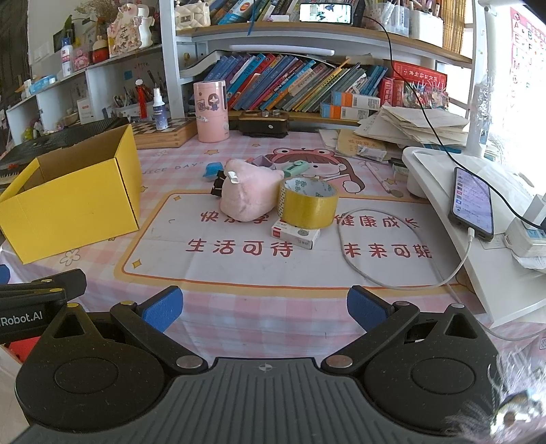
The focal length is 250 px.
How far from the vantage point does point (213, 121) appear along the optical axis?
0.598m

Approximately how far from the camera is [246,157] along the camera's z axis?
54.4 centimetres

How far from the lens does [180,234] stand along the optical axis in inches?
13.43

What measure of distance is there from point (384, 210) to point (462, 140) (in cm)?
32.0

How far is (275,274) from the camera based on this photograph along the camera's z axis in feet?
0.929

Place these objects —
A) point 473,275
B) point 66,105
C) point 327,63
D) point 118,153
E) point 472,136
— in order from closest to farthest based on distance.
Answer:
point 473,275 → point 118,153 → point 472,136 → point 327,63 → point 66,105

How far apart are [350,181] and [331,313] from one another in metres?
0.287

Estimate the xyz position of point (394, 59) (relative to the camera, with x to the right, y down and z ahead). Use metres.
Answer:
(0.467, -0.598, 0.676)

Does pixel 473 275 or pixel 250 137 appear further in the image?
pixel 250 137

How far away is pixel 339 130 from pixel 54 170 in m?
0.744

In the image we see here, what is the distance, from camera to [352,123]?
67.3 cm

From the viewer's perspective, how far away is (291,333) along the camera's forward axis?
24.9cm

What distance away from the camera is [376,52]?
2.137 ft

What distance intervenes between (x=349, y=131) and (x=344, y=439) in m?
0.735

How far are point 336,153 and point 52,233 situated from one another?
585 mm

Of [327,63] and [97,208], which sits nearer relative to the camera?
[97,208]

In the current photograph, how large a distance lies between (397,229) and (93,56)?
107.0cm

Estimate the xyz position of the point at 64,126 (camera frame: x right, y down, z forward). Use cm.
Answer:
(-96.7, -48.8, 88.7)

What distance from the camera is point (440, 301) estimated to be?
234 millimetres

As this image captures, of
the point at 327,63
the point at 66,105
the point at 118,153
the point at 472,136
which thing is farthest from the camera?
the point at 66,105

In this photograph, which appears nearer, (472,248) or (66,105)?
(472,248)

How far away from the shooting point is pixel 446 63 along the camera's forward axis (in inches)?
24.57

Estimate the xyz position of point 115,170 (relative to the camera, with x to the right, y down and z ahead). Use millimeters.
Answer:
(-190, -73, 284)
